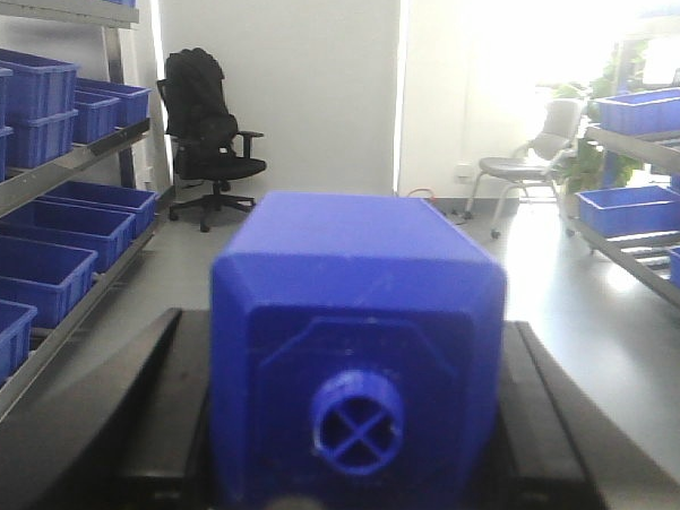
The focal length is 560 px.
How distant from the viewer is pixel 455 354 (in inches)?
3.00

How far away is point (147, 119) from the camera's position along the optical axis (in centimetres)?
288.6

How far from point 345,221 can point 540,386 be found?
0.135ft

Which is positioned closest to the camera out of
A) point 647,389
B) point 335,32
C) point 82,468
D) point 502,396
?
point 82,468

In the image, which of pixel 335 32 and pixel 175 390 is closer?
pixel 175 390

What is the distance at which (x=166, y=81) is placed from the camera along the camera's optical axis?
3.474 meters

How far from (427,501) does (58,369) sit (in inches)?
87.22

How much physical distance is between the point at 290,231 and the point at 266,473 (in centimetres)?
3.7

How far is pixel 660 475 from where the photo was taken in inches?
2.80

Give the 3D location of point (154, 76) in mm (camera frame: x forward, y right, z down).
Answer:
(3551, -1190, -1148)

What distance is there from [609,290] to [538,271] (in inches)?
12.98

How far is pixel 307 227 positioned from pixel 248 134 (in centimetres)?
363.1

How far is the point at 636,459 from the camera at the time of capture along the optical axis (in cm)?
7.3

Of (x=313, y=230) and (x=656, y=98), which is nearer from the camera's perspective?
(x=313, y=230)

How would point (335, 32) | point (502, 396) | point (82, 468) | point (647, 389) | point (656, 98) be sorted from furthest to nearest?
point (335, 32) > point (656, 98) > point (647, 389) > point (502, 396) > point (82, 468)

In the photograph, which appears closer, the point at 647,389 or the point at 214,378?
the point at 214,378

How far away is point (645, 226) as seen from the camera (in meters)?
2.698

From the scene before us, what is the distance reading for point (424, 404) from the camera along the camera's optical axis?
7.8 centimetres

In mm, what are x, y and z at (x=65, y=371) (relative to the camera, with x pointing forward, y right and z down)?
(2001, -973, 412)

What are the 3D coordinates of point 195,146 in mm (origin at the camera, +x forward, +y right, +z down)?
(3350, -875, -657)

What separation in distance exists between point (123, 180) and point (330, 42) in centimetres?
155.0

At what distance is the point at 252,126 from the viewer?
3.715 metres

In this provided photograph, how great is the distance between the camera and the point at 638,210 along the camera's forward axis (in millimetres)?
2669
